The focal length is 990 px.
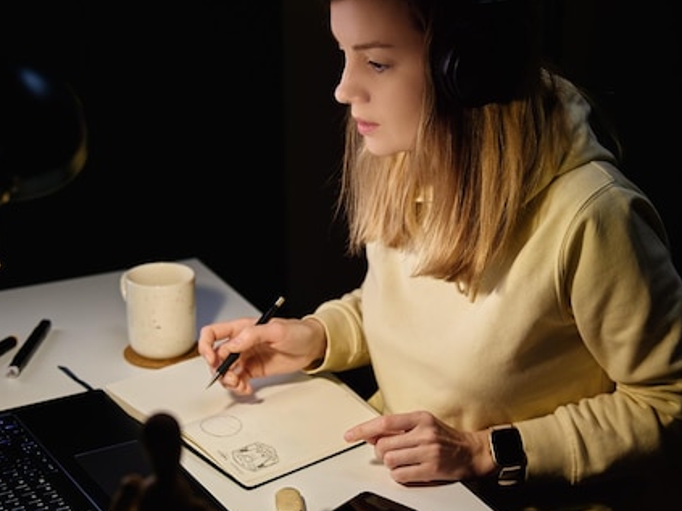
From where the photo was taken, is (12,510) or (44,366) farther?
(44,366)

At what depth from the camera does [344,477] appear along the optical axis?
3.78ft

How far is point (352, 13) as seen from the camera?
1.17 meters

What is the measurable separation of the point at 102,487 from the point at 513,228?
1.89 ft

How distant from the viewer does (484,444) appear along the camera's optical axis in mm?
1173

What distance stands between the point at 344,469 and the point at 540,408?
0.93ft

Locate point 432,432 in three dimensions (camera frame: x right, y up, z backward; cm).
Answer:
(11, -20, -113)

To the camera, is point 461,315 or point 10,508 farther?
point 461,315

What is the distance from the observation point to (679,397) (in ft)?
3.89

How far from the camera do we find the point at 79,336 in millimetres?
1541

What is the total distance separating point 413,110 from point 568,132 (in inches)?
8.0

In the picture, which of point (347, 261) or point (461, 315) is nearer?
point (461, 315)

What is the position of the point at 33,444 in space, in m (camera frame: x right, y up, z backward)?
(-0.37, -0.23, -1.20)

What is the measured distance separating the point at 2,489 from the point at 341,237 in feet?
4.38

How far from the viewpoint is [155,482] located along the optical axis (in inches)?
25.2

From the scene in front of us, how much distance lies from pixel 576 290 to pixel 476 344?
15 centimetres

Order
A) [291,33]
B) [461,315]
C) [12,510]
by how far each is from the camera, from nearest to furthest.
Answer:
[12,510] < [461,315] < [291,33]

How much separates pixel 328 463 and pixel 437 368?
0.21m

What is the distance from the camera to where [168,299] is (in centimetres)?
143

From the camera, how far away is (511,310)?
1.23 m

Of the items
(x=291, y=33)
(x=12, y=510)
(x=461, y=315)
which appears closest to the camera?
(x=12, y=510)

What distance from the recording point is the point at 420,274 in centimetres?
127

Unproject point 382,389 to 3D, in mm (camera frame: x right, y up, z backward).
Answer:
(62, -198, -1455)
